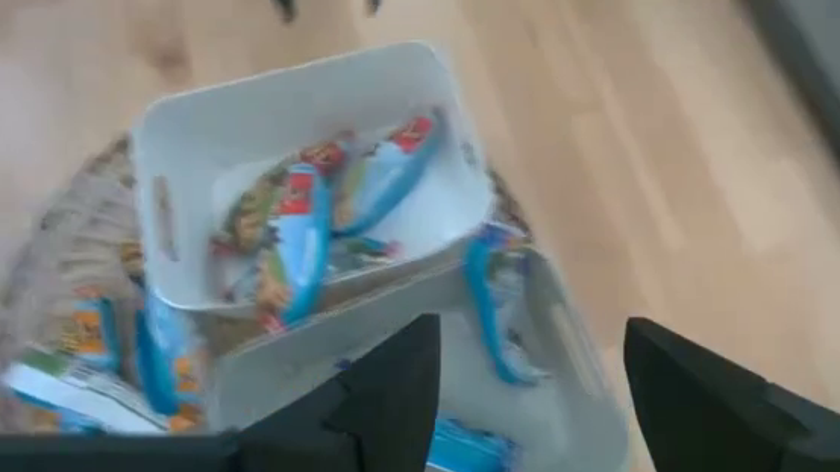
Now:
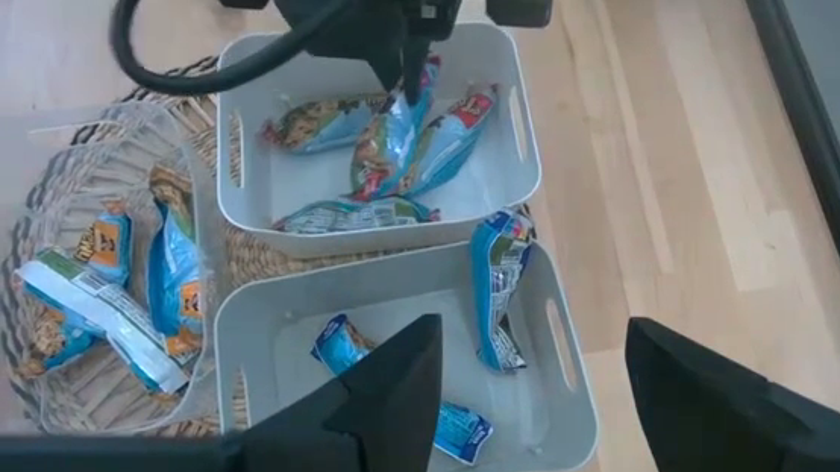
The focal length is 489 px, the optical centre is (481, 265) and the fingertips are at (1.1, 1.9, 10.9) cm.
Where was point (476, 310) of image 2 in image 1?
[483, 328]
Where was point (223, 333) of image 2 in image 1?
[225, 401]
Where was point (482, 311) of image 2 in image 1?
[489, 329]
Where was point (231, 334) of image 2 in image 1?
[233, 400]
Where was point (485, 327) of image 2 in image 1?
[495, 343]
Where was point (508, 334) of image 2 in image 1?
[522, 348]
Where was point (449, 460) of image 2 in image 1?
out of view
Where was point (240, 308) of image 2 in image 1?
[240, 372]
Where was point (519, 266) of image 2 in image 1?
[519, 277]
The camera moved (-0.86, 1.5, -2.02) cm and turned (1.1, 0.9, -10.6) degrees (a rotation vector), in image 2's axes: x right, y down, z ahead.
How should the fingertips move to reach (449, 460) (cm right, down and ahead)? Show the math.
In image 1: out of view, so can't triangulate
Depth by eye ~ 32.0 cm
Right of the camera = (x - centre x) * depth / focal length = (449 - 481) * 32.0 / 489 = -2.1 cm
Down from the camera = (y - centre y) * depth / focal length = (460 - 265) * 32.0 / 489 = 12.8 cm
Offset = (right, down, depth) - fingertips = (-2.1, 12.8, 32.0) - (1.1, 1.9, 10.9) = (-3.2, 10.9, 21.1) cm
Is that point where the fingertips would close? no
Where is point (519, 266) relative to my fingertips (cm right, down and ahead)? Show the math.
In image 1: (519, 277)
Lens distortion: small
Without the rotation = (519, 277) rotated by (-1.1, -0.9, 10.6) degrees = (508, 292)
Shift in y = 292 - 266 = 26 px
Pixels from centre = 292 - 265 = 27 px
Depth = (focal length * move down - pixels from centre * move ahead) / shift = (489 * 1.5 - 27 * (-2.02)) / 26 = (733.5 - (-54.54)) / 26 = 788.04 / 26 = 30.3 cm
Right of the camera = (x - centre x) * depth / focal length = (519 - 481) * 30.3 / 489 = 2.4 cm
Down from the camera = (y - centre y) * depth / focal length = (266 - 265) * 30.3 / 489 = 0.1 cm
Offset = (right, down, depth) - fingertips = (2.4, 0.1, 30.3) - (1.1, 1.9, 10.9) = (1.3, -1.8, 19.4) cm
Is that point where the fingertips would close? no
